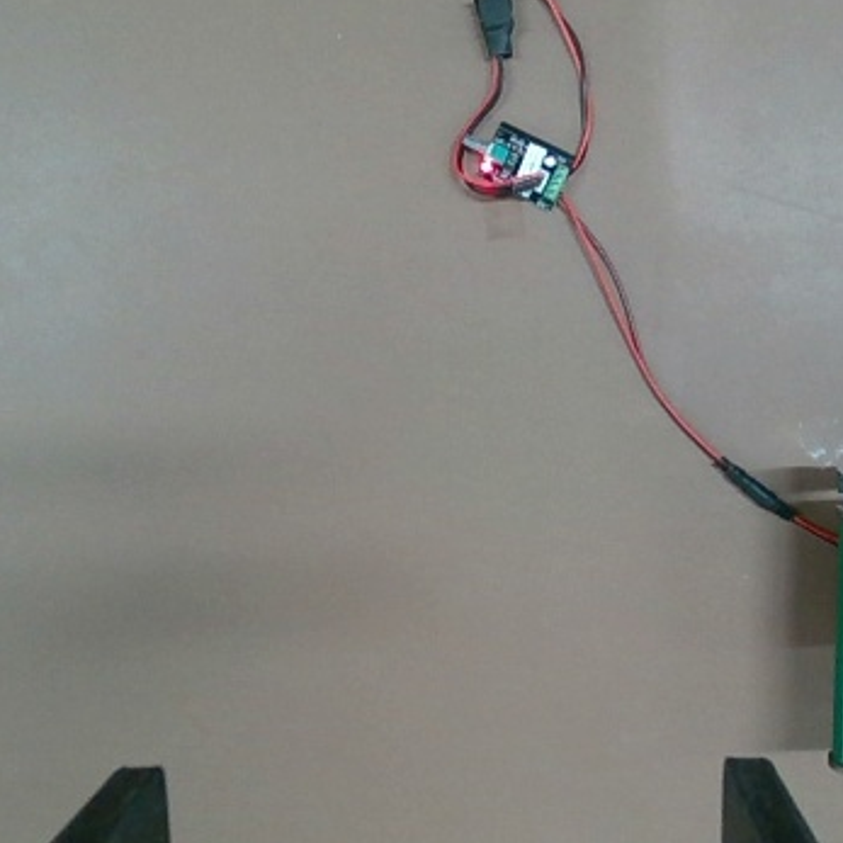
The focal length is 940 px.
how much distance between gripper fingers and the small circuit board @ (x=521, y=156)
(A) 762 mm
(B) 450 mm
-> (B) 450 mm
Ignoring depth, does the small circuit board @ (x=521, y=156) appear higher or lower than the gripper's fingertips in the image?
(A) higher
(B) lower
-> (A) higher
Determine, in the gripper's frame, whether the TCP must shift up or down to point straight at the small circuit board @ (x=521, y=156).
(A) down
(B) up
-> (B) up
